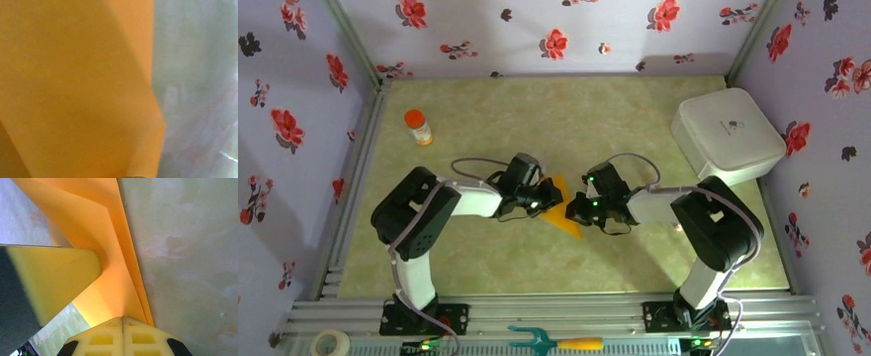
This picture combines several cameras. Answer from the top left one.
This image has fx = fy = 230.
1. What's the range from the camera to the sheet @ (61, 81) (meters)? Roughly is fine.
0.07 meters.
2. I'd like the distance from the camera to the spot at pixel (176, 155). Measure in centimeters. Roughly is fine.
13 centimeters.
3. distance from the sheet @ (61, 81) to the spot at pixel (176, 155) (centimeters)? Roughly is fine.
9 centimeters.
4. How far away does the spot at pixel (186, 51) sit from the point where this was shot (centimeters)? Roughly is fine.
12 centimeters.
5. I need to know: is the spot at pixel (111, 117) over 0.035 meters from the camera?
Yes.
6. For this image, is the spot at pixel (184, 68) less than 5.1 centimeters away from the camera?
No.
